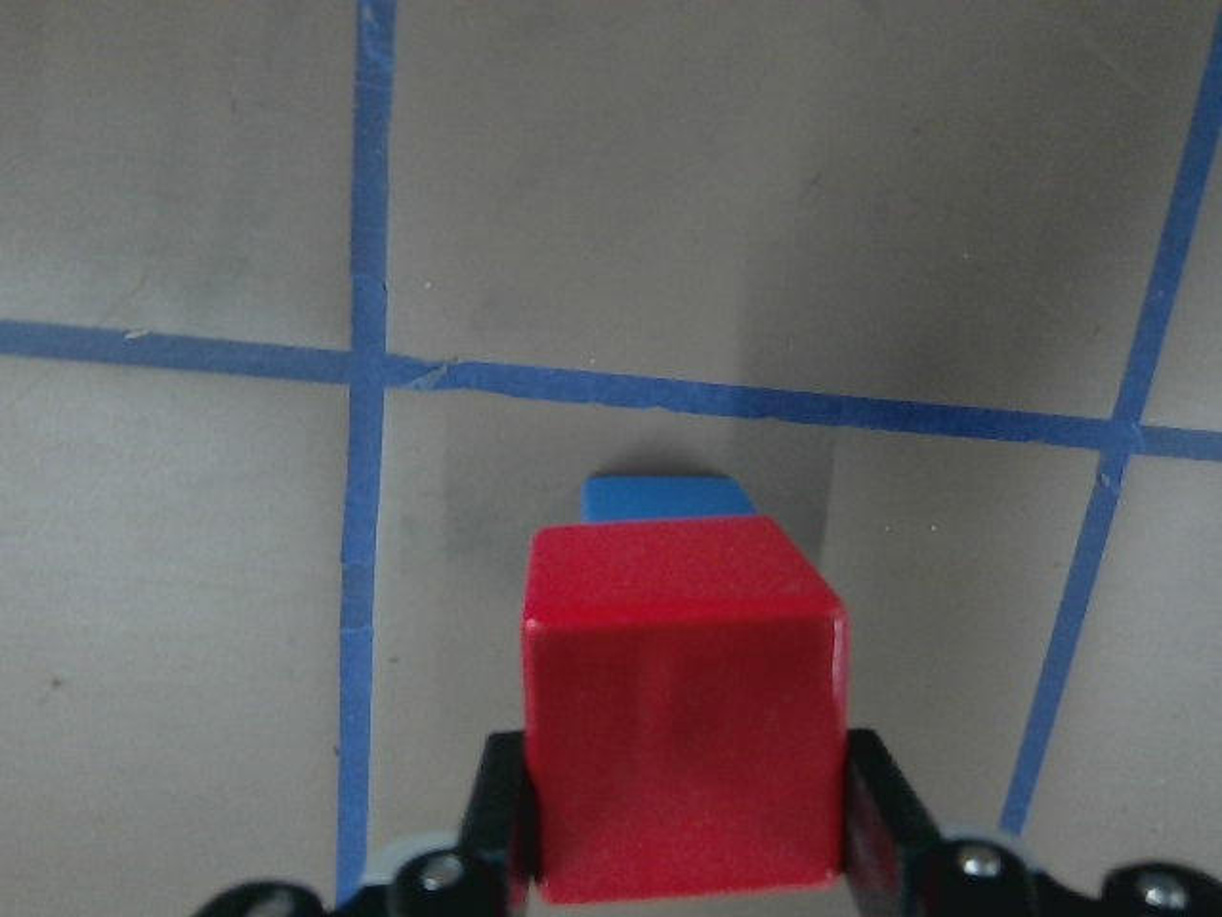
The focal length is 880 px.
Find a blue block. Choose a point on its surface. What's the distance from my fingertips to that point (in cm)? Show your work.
Where the fingertips would meet: pixel (682, 784), depth ≈ 16.0 cm
Blue block: pixel (608, 497), depth ≈ 25.6 cm
Forward = object depth - fingertip depth = 25.6 - 16.0 = 9.6 cm
Right of the fingertips ≈ -1.5 cm
Down from the fingertips ≈ -4.7 cm
Distance = √(forward² + right² + down²) = √(9.6² + (-1.5)² + (-4.7)²) = 10.8 cm
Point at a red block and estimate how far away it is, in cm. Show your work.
Pixel: (684, 644)
Edges: (527, 716), (843, 700)
Size in the image = √((843 - 527)² + (716 - 700)²) = 316 px
True size ≈ 4.8 cm
Depth = focal length × true size / size in the image = 880 × 4.8 / 316 = 13.4 cm
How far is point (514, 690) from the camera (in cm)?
29.3
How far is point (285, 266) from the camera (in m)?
0.248
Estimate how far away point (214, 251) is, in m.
0.246
